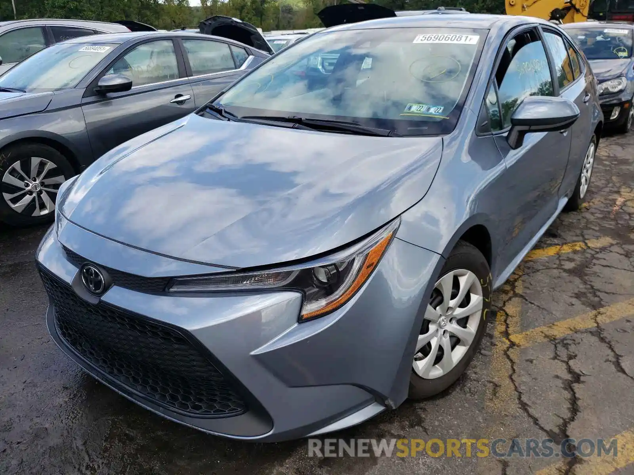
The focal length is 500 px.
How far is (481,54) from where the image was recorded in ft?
8.21

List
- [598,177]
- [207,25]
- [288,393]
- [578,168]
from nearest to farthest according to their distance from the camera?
[288,393], [578,168], [598,177], [207,25]

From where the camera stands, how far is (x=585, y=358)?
2525 mm

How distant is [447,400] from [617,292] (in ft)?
5.41

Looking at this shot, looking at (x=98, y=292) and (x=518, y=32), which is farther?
(x=518, y=32)

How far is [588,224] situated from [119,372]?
3.87 metres

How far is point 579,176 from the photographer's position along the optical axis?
158 inches

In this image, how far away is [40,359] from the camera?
2.58m

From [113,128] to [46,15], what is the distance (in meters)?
39.6

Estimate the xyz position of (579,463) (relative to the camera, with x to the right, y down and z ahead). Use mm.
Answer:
(1010, 870, 1928)

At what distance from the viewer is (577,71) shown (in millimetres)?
3883

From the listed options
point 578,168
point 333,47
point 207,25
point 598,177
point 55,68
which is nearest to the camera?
point 333,47

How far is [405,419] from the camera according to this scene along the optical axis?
2.14 meters

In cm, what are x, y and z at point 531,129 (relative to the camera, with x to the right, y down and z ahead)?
(104, -52, 243)

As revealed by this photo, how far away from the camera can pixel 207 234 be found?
173cm

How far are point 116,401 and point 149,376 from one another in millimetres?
580

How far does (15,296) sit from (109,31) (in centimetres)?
557

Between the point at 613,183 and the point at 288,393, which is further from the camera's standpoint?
the point at 613,183

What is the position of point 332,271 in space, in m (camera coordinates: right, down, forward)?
(0.05, 0.11, 1.66)

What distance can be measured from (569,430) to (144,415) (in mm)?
1799

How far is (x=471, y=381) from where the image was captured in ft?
7.78

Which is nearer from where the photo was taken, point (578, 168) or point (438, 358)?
point (438, 358)

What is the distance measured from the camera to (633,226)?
4.19 metres
